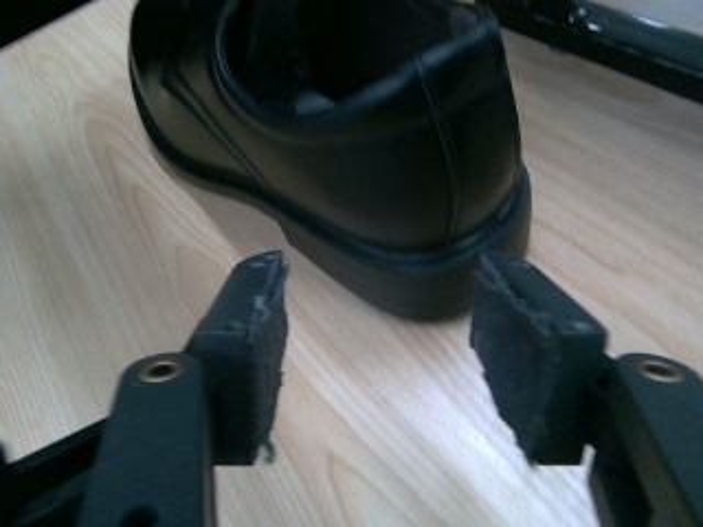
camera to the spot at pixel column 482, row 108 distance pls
13.5 cm.
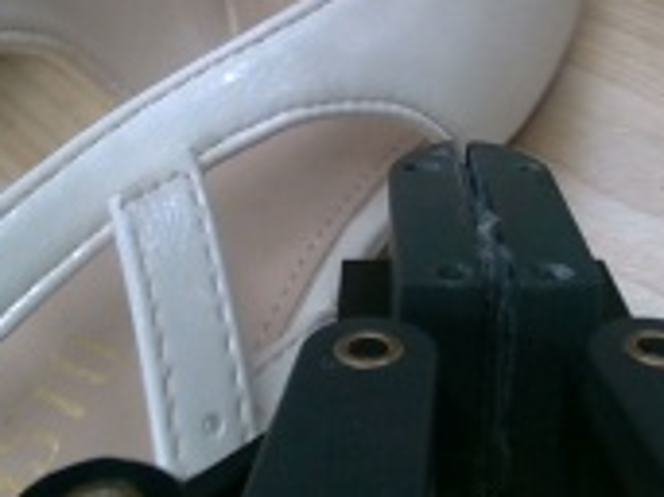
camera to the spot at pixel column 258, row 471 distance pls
6.0 cm.
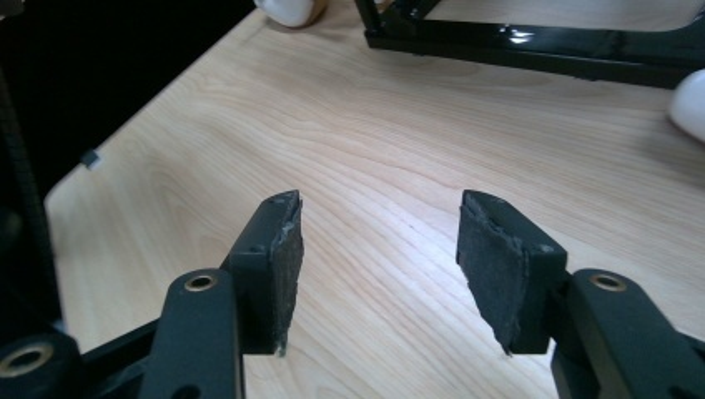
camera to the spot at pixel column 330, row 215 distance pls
23.8 cm.
